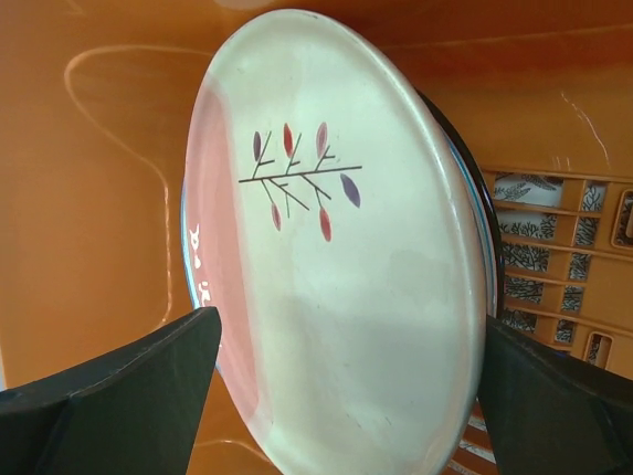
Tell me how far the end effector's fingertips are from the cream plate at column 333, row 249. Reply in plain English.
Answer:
Something like 1.6 inches.
